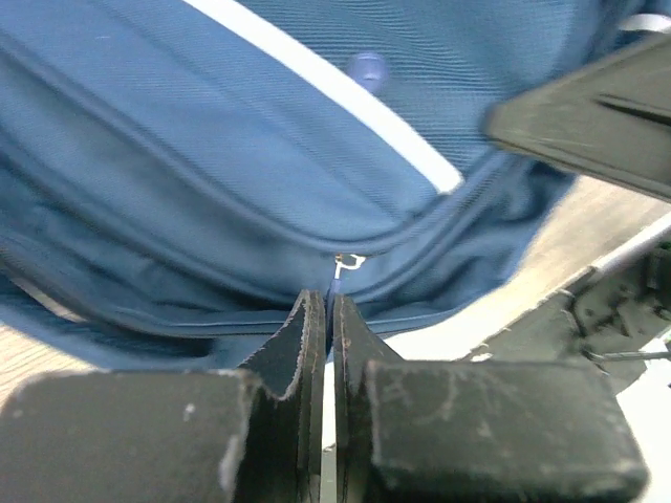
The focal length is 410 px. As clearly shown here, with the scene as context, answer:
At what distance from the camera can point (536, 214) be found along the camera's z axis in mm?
193

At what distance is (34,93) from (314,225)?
0.376ft

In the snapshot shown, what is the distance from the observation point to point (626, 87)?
0.450ft

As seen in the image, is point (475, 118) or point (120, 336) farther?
point (120, 336)

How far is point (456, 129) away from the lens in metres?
0.158

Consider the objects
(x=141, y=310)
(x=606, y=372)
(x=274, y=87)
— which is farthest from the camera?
(x=606, y=372)

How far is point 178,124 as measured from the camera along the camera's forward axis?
0.146 m

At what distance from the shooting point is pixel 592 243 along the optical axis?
1.113 feet

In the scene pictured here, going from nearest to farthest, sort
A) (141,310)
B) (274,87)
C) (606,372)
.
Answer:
(274,87) < (141,310) < (606,372)

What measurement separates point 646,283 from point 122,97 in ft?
1.296

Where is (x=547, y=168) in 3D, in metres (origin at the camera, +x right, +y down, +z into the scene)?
(0.097, -0.039, 0.187)

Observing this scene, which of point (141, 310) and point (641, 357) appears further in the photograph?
point (641, 357)

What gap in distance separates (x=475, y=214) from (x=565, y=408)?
0.526 feet

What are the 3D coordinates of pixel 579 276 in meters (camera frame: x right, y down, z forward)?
(0.199, 0.018, 0.335)

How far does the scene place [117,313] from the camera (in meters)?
0.187

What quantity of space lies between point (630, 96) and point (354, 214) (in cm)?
10.1

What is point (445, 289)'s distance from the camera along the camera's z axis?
0.205 m

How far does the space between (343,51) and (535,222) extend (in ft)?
0.385

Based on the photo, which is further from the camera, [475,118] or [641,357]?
[641,357]

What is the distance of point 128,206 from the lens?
16.8 cm

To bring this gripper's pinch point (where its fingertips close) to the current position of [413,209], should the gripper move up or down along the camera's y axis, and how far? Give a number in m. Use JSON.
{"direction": "up", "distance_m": 0.035}

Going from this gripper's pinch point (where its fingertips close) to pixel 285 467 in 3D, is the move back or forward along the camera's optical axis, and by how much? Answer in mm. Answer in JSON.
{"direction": "back", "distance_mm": 93}

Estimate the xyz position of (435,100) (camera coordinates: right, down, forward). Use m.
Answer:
(0.037, -0.058, 0.154)

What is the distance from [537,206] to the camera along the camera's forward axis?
194mm

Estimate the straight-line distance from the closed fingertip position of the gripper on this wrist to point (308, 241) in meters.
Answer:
0.025

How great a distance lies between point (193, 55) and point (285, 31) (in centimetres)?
3.3

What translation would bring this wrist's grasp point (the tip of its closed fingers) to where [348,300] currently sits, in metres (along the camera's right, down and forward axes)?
(0.007, -0.003, -0.017)
